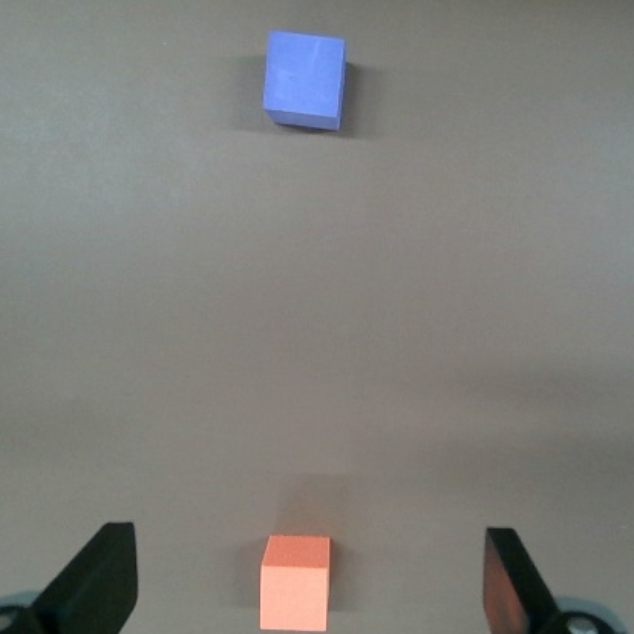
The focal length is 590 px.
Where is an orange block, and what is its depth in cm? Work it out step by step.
Position in the image: (297, 581)
Opposite edges: (259, 583), (330, 583)
Size in the image = 330 − 259 = 71 px
True size ≈ 6.4 cm
Depth = focal length × true size / size in the image = 590 × 6.4 / 71 = 53.2 cm
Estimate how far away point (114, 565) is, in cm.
13.6
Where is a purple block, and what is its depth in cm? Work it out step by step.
Position in the image: (307, 80)
Opposite edges: (300, 125), (308, 34)
Size in the image = √((308 − 300)² + (125 − 34)²) = 91 px
True size ≈ 6.9 cm
Depth = focal length × true size / size in the image = 590 × 6.9 / 91 = 44.7 cm
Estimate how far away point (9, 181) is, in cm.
52.8
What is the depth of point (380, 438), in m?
0.57
